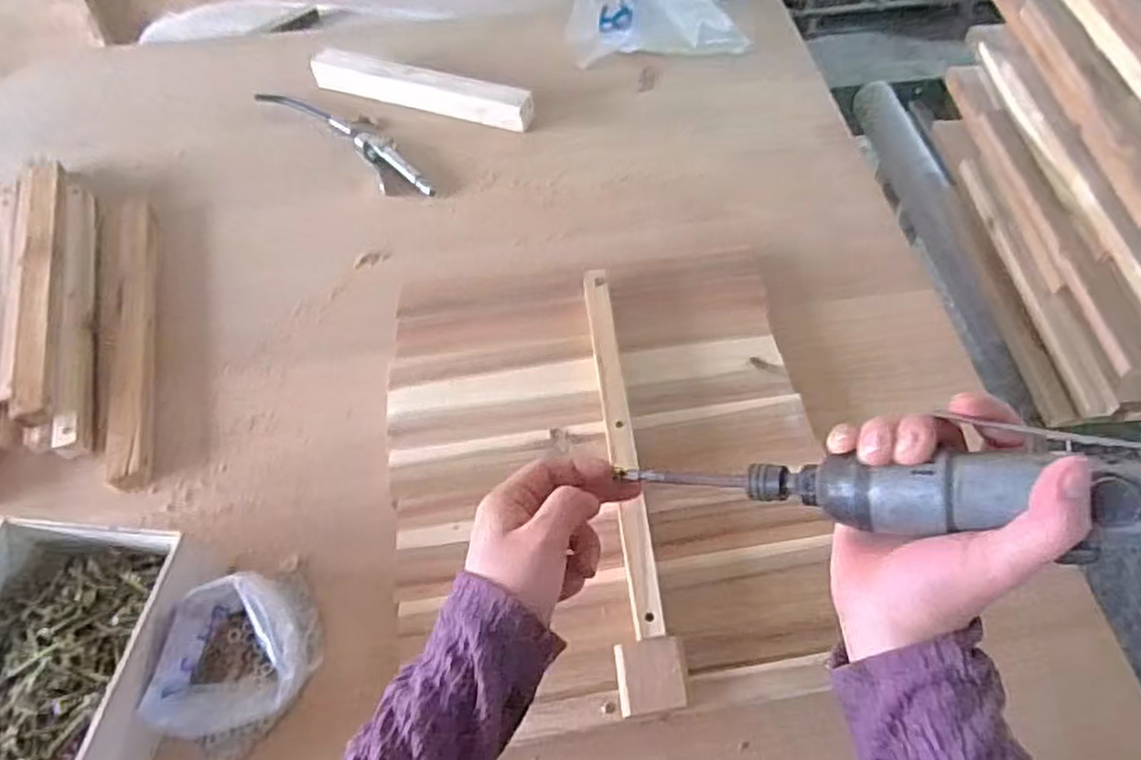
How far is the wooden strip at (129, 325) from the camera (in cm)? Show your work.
Endpoints: (131, 196), (125, 490)
Real size: about 28.0 cm
Size in the image = sqrt((131 - 125)^2 + (490 - 196)^2) = 294 px
Focal length: about 710 px
Distance = focal length * real size / size in the image = 710 * 28.0 / 294 = 67.6 cm
